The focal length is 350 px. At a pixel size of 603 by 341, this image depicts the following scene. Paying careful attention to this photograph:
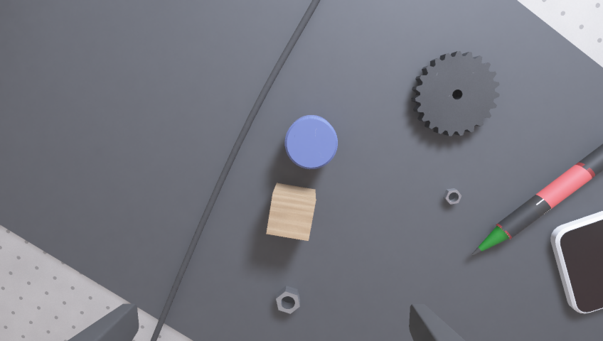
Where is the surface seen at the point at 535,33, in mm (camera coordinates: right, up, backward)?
(150, 88, -226)

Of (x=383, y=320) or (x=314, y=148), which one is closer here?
(x=314, y=148)

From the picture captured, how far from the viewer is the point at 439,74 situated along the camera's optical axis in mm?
223

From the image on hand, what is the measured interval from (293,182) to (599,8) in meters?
0.226

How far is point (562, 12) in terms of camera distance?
22.4cm

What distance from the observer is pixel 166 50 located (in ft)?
0.764

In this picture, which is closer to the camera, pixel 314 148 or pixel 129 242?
pixel 314 148

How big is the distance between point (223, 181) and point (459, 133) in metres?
0.161

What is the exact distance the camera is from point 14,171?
252mm

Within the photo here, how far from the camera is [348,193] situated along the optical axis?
0.818ft

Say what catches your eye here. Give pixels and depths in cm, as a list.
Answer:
- nut (285, 305): 26.3 cm
- gear (467, 89): 22.4 cm
- cube (291, 212): 22.4 cm
- marker (545, 199): 23.5 cm
- cylinder (311, 142): 21.7 cm

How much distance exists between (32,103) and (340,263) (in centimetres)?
24.4

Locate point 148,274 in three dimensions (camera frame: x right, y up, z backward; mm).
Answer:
(-115, -79, -265)

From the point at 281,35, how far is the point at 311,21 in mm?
21

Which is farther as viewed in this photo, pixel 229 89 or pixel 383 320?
pixel 383 320

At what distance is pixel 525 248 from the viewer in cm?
25.4

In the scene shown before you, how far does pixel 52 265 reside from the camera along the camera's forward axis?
267 millimetres

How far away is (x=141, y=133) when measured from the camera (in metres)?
0.244
